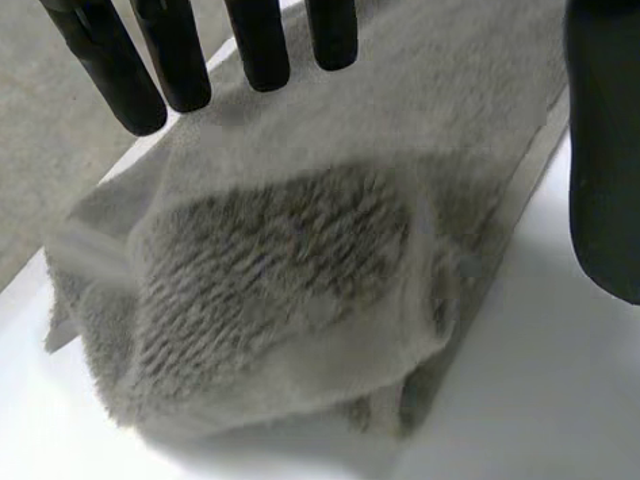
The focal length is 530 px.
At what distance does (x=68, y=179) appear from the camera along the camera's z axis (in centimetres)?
64.9

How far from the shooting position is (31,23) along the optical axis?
23.65 inches

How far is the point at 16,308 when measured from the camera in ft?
1.838

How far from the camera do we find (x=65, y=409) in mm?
374

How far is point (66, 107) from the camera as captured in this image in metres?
0.634

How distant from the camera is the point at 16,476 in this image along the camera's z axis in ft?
1.175

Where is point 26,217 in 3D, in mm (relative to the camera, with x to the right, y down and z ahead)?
(-347, -27, 632)

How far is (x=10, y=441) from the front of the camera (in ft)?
1.291

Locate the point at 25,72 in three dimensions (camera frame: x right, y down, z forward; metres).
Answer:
(-0.339, -0.193, 0.606)

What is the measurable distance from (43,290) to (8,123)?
0.678 ft

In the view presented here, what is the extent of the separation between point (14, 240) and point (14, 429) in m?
0.299

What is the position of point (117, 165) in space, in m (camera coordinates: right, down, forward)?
(-0.253, -0.093, 0.662)

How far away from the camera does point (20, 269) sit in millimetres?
636

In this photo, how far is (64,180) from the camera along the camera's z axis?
0.647m
